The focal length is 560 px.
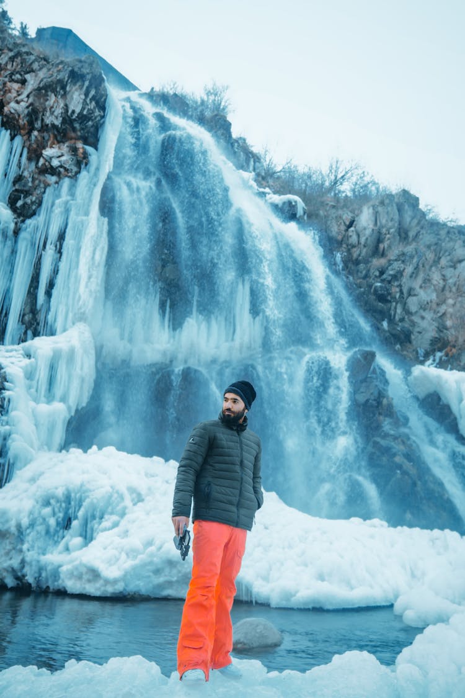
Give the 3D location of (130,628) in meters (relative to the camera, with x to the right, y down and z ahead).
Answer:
(-0.93, 2.56, 5.12)

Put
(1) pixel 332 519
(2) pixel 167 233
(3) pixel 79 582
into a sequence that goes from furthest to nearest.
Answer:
(2) pixel 167 233
(1) pixel 332 519
(3) pixel 79 582

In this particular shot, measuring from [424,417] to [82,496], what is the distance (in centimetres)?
1029

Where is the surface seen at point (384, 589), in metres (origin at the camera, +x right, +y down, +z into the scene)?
(1.91, 3.02, 7.02)

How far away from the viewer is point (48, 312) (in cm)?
1259

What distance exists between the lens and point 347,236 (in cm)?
1933

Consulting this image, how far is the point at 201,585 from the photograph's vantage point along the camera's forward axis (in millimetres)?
3010

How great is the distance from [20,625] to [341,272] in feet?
49.9

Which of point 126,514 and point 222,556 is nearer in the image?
point 222,556

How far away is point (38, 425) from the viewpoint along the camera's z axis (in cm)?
952

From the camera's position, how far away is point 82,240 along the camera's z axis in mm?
13156

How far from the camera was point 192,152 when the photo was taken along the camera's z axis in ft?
55.3

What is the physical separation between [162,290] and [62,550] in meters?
8.71

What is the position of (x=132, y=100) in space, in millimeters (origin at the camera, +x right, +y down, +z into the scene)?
(-3169, -7898, 17781)

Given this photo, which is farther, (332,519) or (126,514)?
(332,519)

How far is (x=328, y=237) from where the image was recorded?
19.3 meters

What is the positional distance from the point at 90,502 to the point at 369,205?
15.4m

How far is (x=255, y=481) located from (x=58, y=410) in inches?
282

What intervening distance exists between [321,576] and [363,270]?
1349 cm

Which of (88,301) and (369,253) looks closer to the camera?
(88,301)

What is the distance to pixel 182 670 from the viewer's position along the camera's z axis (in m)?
2.85

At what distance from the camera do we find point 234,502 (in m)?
3.25

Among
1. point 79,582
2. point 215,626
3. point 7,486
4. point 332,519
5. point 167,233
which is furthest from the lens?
point 167,233
